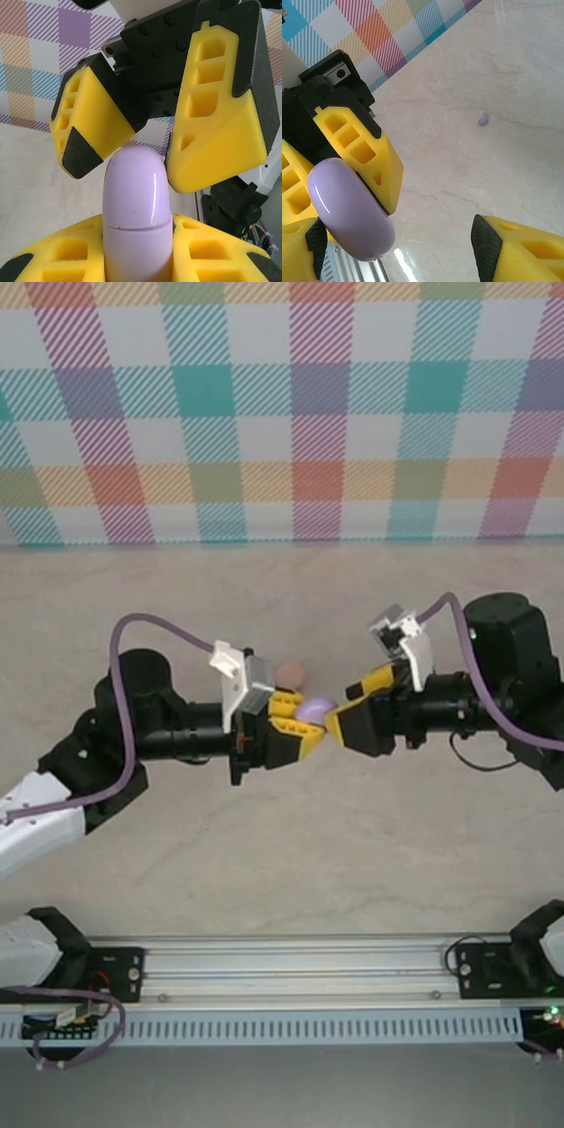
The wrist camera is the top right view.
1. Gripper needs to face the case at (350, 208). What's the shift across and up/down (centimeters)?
Left: 1.9 cm; up: 0.9 cm
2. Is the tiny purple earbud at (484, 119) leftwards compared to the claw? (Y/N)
N
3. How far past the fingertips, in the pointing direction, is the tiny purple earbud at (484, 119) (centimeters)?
38.0 cm
